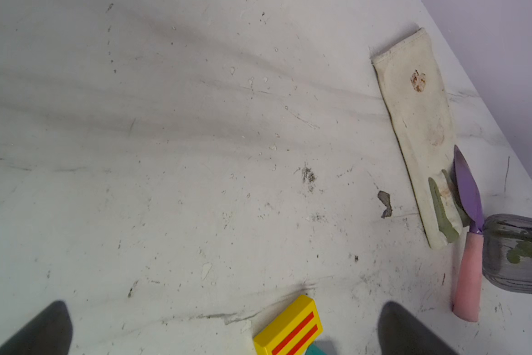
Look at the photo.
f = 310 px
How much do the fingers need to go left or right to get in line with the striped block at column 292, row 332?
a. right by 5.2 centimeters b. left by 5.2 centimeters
a. right by 5.2 centimeters
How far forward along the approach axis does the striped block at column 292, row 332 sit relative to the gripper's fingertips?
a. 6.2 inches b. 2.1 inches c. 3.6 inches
c. 3.6 inches
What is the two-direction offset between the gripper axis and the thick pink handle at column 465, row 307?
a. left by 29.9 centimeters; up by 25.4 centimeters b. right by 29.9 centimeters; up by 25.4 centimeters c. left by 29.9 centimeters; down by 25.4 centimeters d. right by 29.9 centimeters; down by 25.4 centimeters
d. right by 29.9 centimeters; down by 25.4 centimeters
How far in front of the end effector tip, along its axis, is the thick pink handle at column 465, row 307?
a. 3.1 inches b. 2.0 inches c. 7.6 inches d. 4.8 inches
c. 7.6 inches
